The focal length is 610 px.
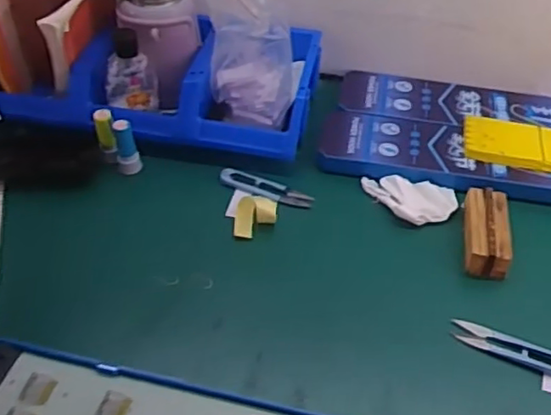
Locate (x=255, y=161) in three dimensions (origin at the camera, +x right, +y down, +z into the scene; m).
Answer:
(-0.021, -0.050, 0.658)

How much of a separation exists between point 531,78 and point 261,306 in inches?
18.04

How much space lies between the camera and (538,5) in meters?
0.661

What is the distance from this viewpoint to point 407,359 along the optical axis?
1.700 feet

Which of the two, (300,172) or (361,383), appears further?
(300,172)

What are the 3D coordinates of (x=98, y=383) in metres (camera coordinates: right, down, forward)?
(-0.137, 0.137, 0.500)

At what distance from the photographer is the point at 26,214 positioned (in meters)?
0.654

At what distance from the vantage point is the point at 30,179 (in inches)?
26.64

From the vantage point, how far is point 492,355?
522 millimetres

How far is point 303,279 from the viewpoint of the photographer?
22.51 inches

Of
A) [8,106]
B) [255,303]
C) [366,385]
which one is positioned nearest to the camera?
[366,385]

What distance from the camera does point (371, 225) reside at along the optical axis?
62.1 centimetres

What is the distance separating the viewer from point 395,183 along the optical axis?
0.650 meters

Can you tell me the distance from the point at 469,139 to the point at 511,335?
231 mm

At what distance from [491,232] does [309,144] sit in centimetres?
22.0

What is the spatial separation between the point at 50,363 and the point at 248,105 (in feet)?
1.072

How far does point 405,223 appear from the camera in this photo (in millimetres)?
623

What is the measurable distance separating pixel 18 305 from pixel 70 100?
236 millimetres

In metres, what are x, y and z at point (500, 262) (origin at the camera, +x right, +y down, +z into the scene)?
(0.214, 0.052, 0.564)

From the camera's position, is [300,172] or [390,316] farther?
[300,172]

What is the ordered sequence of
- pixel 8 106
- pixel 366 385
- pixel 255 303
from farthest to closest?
pixel 8 106, pixel 255 303, pixel 366 385

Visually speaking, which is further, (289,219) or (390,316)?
(289,219)

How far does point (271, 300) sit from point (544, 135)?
0.368 m
